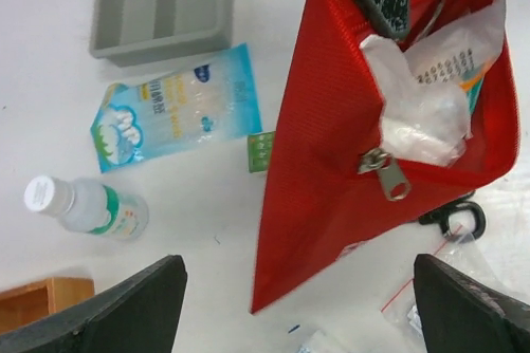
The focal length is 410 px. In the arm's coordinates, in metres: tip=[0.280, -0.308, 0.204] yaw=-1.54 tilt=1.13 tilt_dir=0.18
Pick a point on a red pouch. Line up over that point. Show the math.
Red pouch: pixel (324, 208)
Spot straight below the gripper: (314, 268)
Gap right in the picture ≈ 0.012 m
Gap up in the picture ≈ 0.018 m
Picture right, in the arm's axes = (cos(yaw), sin(yaw)) = (cos(-1.54), sin(-1.54)) = (0.031, -1.000)
Picture up, in the arm's axes = (-sin(yaw), cos(yaw)) = (1.000, 0.031)
Move = gap right * picture right + gap up * picture up = 0.012 * (0.031, -1.000) + 0.018 * (1.000, 0.031) = (0.018, -0.011) m
New position = tip + move = (0.280, -0.308) + (0.018, -0.011) = (0.298, -0.319) m
Length of the move = sqrt(0.018^2 + (-0.011)^2) = 0.021 m
Lined up before the move (within 0.02 m)? 0.021 >= 0.02, so no
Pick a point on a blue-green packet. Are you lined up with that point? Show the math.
Blue-green packet: pixel (185, 110)
Spot straight below the gripper: (314, 268)
Gap right in the picture ≈ -0.163 m
Gap up in the picture ≈ 0.164 m
Picture right, in the arm's axes = (cos(yaw), sin(yaw)) = (cos(-1.54), sin(-1.54)) = (0.031, -1.000)
Picture up, in the arm's axes = (-sin(yaw), cos(yaw)) = (1.000, 0.031)
Move = gap right * picture right + gap up * picture up = -0.163 * (0.031, -1.000) + 0.164 * (1.000, 0.031) = (0.159, 0.168) m
New position = tip + move = (0.280, -0.308) + (0.159, 0.168) = (0.439, -0.140) m
Length of the move = sqrt(0.159^2 + 0.168^2) = 0.231 m
Lined up (within 0.02 m)? 0.231 >= 0.02, so no
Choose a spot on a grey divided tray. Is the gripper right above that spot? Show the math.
Grey divided tray: pixel (162, 7)
Spot straight below the gripper: (314, 268)
Gap right in the picture ≈ -0.188 m
Gap up in the picture ≈ 0.272 m
Picture right, in the arm's axes = (cos(yaw), sin(yaw)) = (cos(-1.54), sin(-1.54)) = (0.031, -1.000)
Picture up, in the arm's axes = (-sin(yaw), cos(yaw)) = (1.000, 0.031)
Move = gap right * picture right + gap up * picture up = -0.188 * (0.031, -1.000) + 0.272 * (1.000, 0.031) = (0.266, 0.196) m
New position = tip + move = (0.280, -0.308) + (0.266, 0.196) = (0.546, -0.112) m
Length of the move = sqrt(0.266^2 + 0.196^2) = 0.330 m
Lined up (within 0.02 m)? 0.330 >= 0.02, so no
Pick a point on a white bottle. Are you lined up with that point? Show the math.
White bottle: pixel (84, 205)
Spot straight below the gripper: (314, 268)
Gap right in the picture ≈ -0.210 m
Gap up in the picture ≈ 0.063 m
Picture right, in the arm's axes = (cos(yaw), sin(yaw)) = (cos(-1.54), sin(-1.54)) = (0.031, -1.000)
Picture up, in the arm's axes = (-sin(yaw), cos(yaw)) = (1.000, 0.031)
Move = gap right * picture right + gap up * picture up = -0.210 * (0.031, -1.000) + 0.063 * (1.000, 0.031) = (0.056, 0.212) m
New position = tip + move = (0.280, -0.308) + (0.056, 0.212) = (0.336, -0.096) m
Length of the move = sqrt(0.056^2 + 0.212^2) = 0.219 m
Lined up (within 0.02 m)? 0.219 >= 0.02, so no
